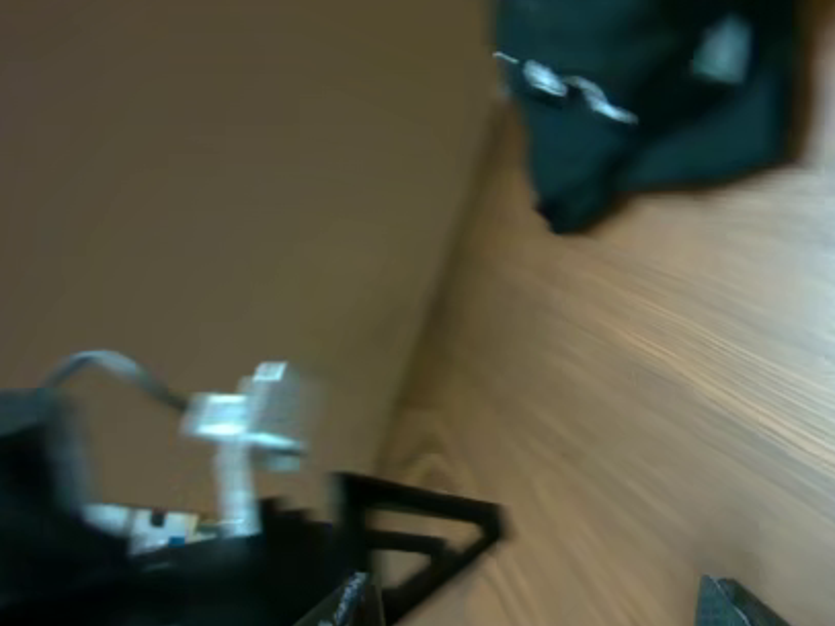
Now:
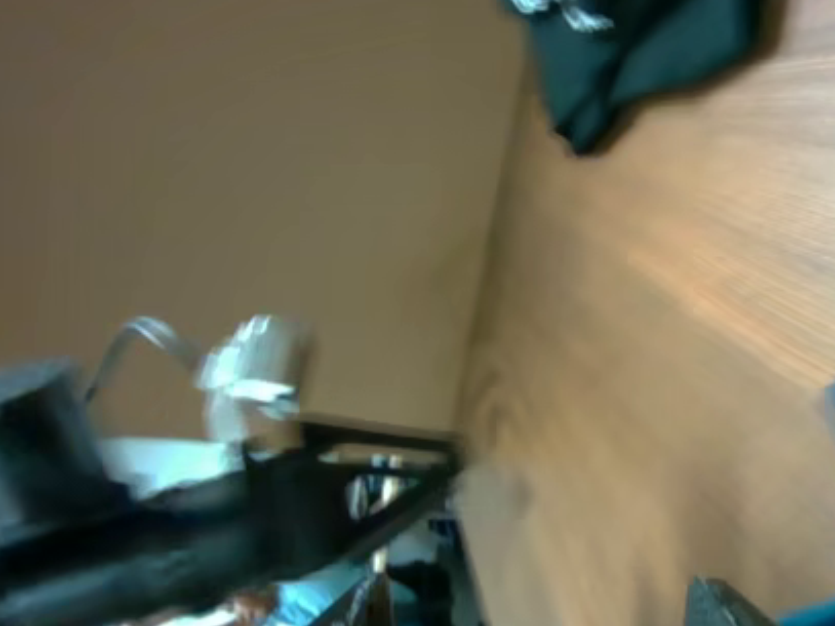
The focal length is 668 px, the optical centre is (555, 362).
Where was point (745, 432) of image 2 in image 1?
[762, 516]
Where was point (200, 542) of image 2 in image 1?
[196, 618]
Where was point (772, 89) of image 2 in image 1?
[791, 197]
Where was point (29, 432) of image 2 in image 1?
[14, 477]
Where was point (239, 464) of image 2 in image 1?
[253, 527]
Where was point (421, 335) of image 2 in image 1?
[349, 396]
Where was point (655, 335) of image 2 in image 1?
[650, 415]
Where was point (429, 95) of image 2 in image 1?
[391, 156]
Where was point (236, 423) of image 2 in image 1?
[246, 480]
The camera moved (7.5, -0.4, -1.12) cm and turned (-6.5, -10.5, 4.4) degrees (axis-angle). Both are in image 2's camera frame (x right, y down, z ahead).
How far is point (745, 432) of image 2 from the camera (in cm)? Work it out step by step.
Match in image 1: (762, 516)
Lens distortion: small
Without the rotation = (762, 516) rotated by (6.5, 10.5, -4.4) degrees = (910, 425)
Parallax in x = 910 - 745 = 165 px
Pixels from centre = 910 - 555 = 355 px
Depth = (focal length * move right - pixels from centre * move ahead) / parallax = (668 * 7.5 - 355 * (-1.12)) / 165 = (5010 - (-397.6)) / 165 = 5407.6 / 165 = 32.8 cm
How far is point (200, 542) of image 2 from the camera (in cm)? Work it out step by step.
Match in image 1: (196, 618)
Lens distortion: small
Without the rotation = (196, 618) rotated by (6.5, 10.5, -4.4) degrees = (366, 539)
Parallax in x = 366 - 200 = 166 px
Pixels from centre = 366 - 555 = -189 px
Depth = (focal length * move right - pixels from centre * move ahead) / parallax = (668 * 7.5 - (-189) * (-1.12)) / 166 = (5010 - 211.68) / 166 = 4798.32 / 166 = 28.9 cm
